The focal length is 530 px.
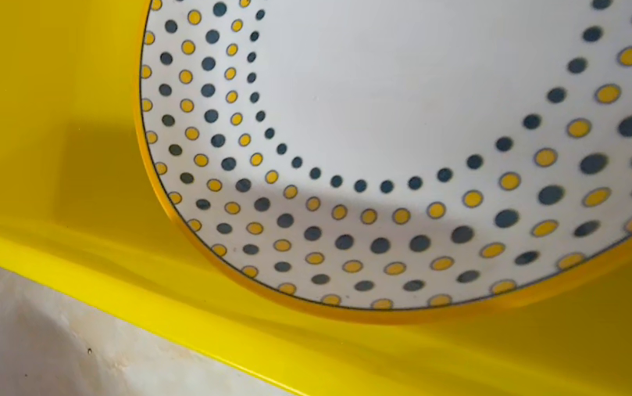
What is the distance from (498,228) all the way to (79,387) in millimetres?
246

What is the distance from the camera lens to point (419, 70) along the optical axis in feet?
0.72

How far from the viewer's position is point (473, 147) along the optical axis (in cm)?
20.2

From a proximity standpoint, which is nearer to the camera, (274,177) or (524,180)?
(524,180)

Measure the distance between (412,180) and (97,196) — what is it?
19.2 centimetres

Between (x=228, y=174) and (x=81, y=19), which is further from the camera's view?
(x=81, y=19)

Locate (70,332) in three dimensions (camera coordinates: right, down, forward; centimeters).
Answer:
(-15.4, 8.1, 30.8)

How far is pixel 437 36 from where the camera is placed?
220 mm

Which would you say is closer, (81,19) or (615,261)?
(615,261)

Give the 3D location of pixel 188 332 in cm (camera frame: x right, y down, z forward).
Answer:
(-3.9, 3.9, 16.2)

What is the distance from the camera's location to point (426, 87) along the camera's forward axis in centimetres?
21.5

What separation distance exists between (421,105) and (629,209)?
7.1cm

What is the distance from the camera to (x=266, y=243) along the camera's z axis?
8.22 inches

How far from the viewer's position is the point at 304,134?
0.743ft

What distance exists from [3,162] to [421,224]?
236 millimetres

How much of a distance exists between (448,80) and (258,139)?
0.07 meters

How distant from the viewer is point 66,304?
0.31 metres

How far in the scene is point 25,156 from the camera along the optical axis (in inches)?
11.74

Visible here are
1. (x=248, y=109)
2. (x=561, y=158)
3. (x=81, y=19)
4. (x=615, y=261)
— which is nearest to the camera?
(x=615, y=261)

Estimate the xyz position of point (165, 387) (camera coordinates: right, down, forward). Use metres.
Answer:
(-0.080, 0.097, 0.276)

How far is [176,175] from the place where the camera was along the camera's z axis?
22.1 centimetres

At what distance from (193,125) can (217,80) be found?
24mm

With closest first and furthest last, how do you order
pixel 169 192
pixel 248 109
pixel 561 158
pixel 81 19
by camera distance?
pixel 561 158 → pixel 169 192 → pixel 248 109 → pixel 81 19
